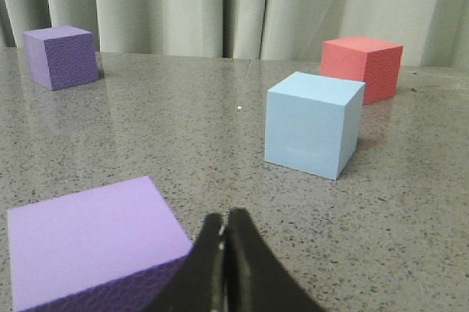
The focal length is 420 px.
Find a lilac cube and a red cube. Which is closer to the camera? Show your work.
Lilac cube: at (94, 250), depth: about 15.3 cm
Red cube: at (362, 64), depth: about 43.9 cm
Depths: 15.3 < 43.9
Closer to the camera: lilac cube
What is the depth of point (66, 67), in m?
0.491
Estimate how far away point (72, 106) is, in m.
0.443
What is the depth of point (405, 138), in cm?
38.2
